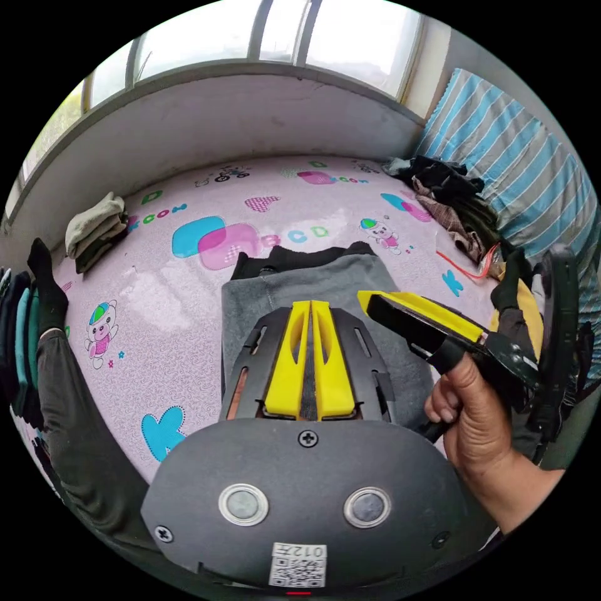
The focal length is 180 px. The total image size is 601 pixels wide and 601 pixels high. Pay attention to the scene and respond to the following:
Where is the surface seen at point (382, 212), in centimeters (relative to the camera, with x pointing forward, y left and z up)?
(47.4, -25.2, 29.0)

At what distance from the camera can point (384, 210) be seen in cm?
48.3

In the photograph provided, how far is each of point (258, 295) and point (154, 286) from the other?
0.741 ft

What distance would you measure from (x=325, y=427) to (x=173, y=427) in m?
0.251

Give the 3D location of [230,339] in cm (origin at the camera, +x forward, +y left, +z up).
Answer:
(18.5, 8.0, -3.8)

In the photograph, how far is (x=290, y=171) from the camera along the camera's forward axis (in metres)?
0.544

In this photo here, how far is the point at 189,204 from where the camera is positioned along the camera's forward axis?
38.9cm

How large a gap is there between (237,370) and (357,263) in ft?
0.859

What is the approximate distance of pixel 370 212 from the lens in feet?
1.504

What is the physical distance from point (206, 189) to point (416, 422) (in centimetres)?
72.7

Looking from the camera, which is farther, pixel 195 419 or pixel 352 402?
pixel 195 419

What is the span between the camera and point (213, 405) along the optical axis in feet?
0.630

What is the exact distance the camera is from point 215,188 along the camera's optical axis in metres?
0.440

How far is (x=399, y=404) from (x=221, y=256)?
367 millimetres

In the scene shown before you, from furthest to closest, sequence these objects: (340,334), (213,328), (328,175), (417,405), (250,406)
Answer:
(328,175) > (213,328) > (417,405) > (340,334) > (250,406)

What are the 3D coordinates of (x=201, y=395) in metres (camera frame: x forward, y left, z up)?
(0.195, 0.136, -0.122)

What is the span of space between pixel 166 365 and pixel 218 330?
0.099m

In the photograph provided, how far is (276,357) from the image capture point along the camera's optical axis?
81 millimetres

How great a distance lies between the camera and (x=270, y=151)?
0.600 metres

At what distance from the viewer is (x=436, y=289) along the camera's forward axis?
0.343m

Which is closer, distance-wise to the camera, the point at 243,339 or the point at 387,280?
the point at 243,339

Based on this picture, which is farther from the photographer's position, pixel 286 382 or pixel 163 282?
pixel 163 282

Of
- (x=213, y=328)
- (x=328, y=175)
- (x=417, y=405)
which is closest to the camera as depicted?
(x=417, y=405)
